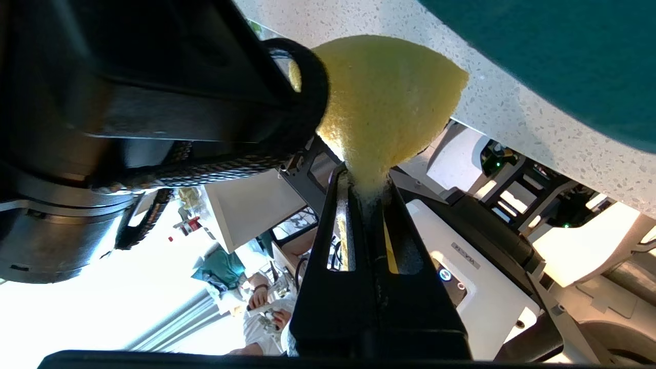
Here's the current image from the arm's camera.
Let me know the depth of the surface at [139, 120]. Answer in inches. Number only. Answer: 2.6
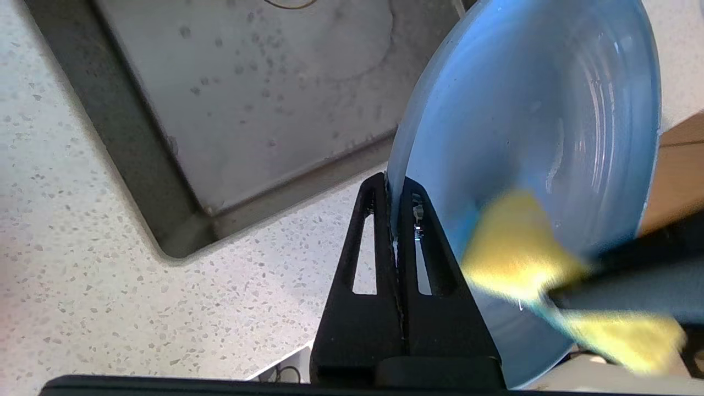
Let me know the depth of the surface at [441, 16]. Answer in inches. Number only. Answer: 21.6
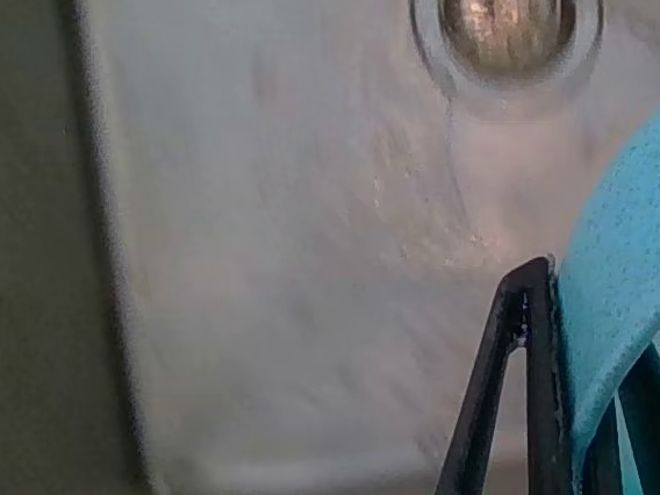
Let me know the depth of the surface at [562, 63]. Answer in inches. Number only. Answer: 17.7
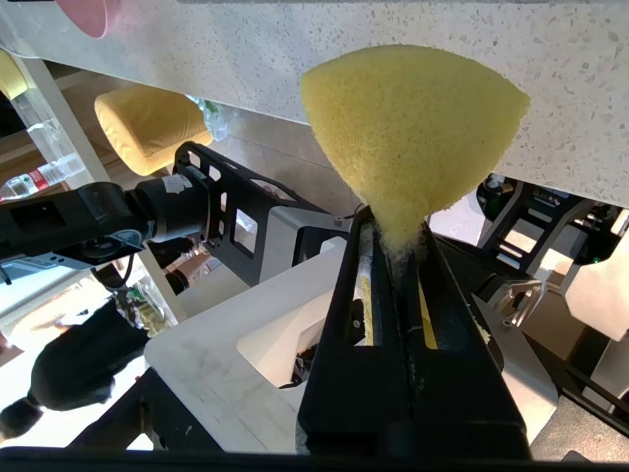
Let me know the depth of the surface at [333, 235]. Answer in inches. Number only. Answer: 19.9
